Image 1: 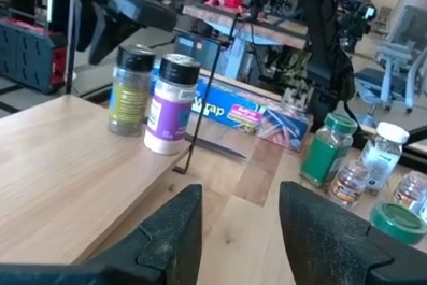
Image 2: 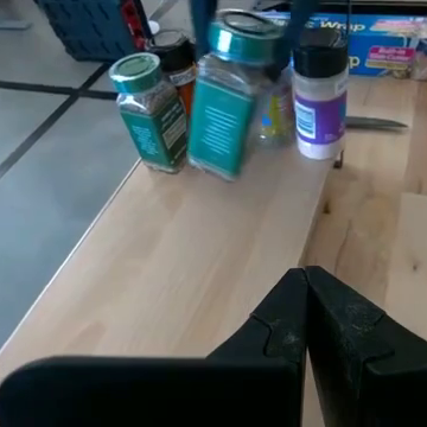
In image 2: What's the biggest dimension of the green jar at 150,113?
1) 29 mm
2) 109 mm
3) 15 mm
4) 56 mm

2) 109 mm

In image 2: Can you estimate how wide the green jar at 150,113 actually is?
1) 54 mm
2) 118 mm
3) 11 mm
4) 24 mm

1) 54 mm

